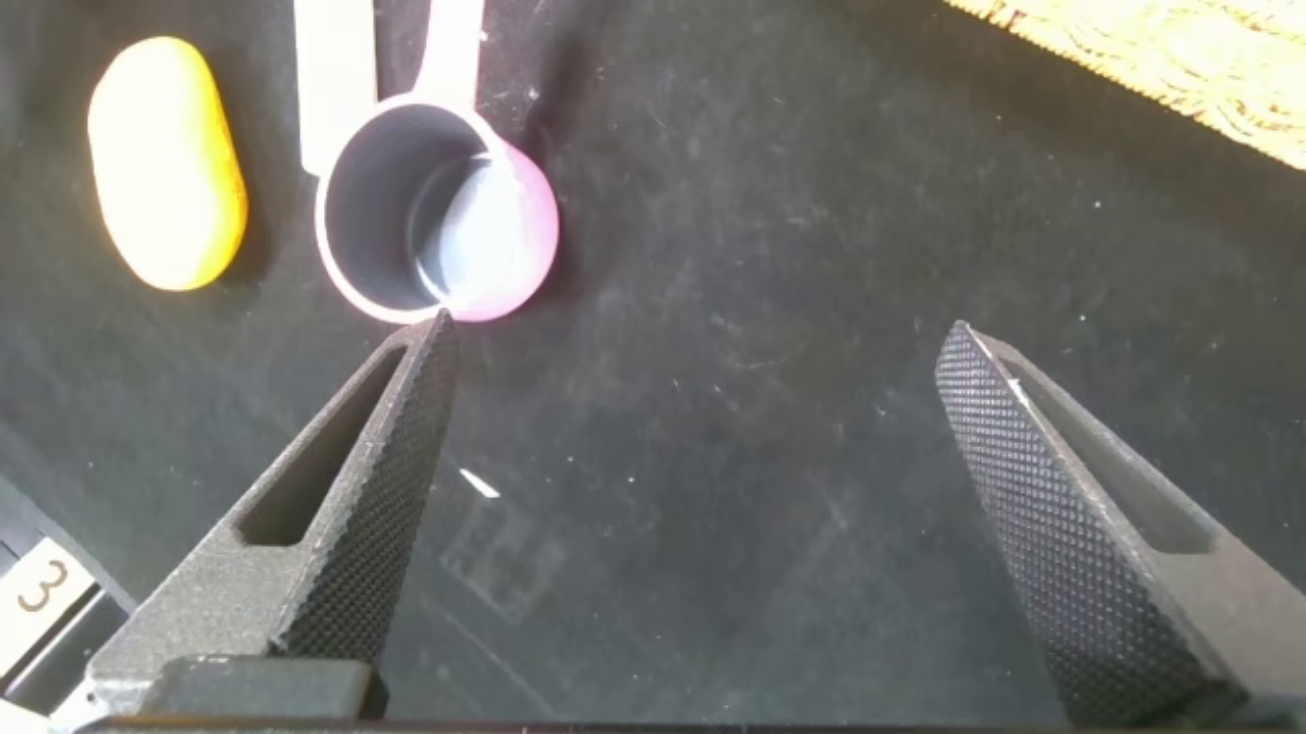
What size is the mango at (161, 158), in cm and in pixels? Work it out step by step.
Real size ≈ 11.9 cm
Opposite edges: (131, 48), (197, 286)
Apparent size = √((197 − 131)² + (286 − 48)²) = 247 px
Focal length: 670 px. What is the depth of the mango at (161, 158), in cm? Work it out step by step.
Distance = focal length × real size ÷ apparent size = 670 × 11.9 ÷ 247 = 32.3 cm
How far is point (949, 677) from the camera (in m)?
0.253
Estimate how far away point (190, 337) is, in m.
0.359
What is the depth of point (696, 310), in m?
0.277
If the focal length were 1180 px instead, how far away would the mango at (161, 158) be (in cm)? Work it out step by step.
Distance = focal length × real size ÷ apparent size = 1180 × 11.9 ÷ 247 = 56.9 cm
